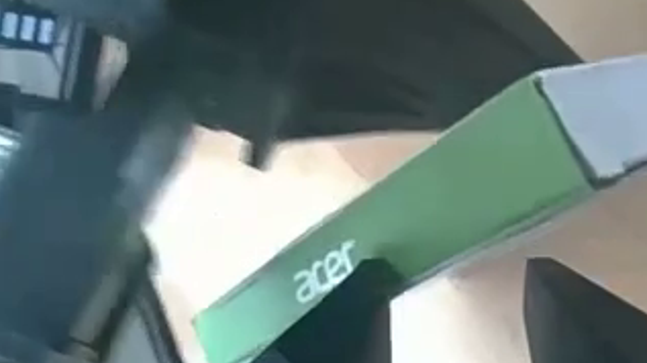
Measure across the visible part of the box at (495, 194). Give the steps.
Real span ≈ 1.7 cm
Endpoints: (461, 121), (514, 235)
Span in pixels = √((514 − 461)² + (235 − 121)²) = 126 px
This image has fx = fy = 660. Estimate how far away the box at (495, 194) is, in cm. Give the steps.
Distance from the camera = focal length × real span ÷ span in pixels = 660 × 1.7 ÷ 126 = 8.9 cm
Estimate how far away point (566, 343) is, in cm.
8.9
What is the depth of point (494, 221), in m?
0.088
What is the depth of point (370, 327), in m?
0.081
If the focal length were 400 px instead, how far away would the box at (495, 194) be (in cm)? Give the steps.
Distance from the camera = focal length × real span ÷ span in pixels = 400 × 1.7 ÷ 126 = 5.4 cm
